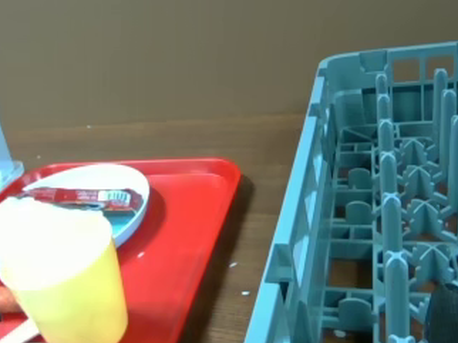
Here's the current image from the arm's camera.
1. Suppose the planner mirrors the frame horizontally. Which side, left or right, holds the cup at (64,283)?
Right.
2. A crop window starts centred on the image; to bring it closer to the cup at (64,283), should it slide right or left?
Left.
